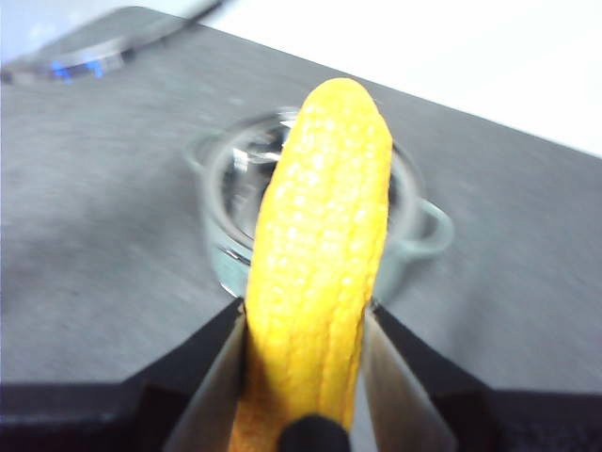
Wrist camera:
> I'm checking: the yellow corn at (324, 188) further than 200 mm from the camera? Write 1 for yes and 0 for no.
0
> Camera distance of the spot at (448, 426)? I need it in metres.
Approximately 0.072 m.
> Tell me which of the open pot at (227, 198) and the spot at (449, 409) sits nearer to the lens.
The spot at (449, 409).
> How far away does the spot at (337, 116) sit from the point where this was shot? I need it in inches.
Approximately 4.4 in.
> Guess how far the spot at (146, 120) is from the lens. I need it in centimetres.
Approximately 71.3 cm.
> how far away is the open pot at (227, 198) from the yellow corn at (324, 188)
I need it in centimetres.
Approximately 39.0 cm.
